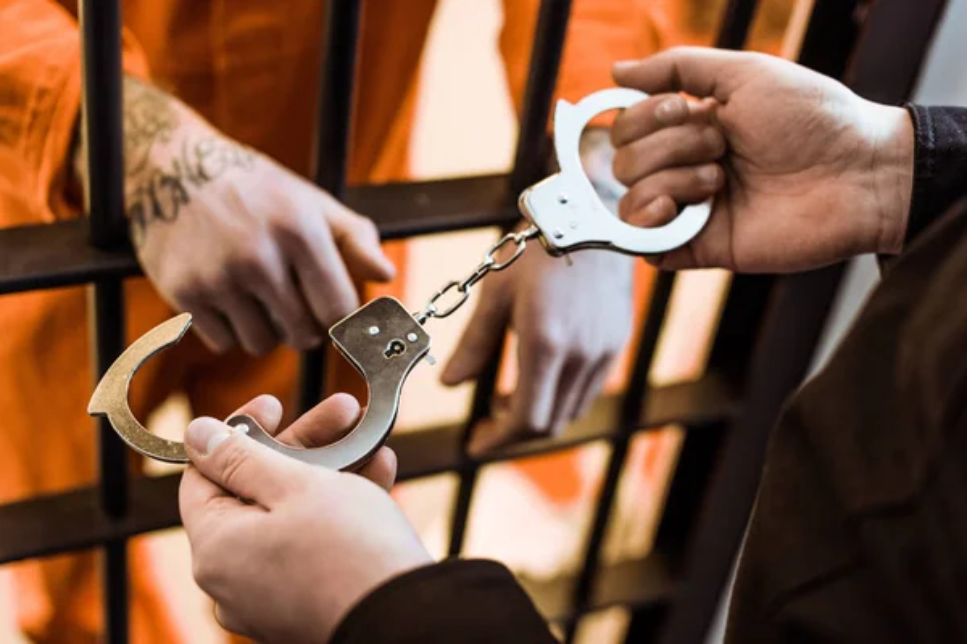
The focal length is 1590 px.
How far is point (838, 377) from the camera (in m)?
0.549
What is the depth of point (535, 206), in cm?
61.0
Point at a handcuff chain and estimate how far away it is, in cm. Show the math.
Pixel: (476, 276)
Endpoints: (419, 322), (535, 227)
Size in pixels = √((535 − 419)² + (322 − 227)²) = 150 px
Real size ≈ 5.5 cm
Distance from the camera = focal length × real size ÷ size in pixels = 1590 × 5.5 ÷ 150 = 58.3 cm
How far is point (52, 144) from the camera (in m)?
0.724
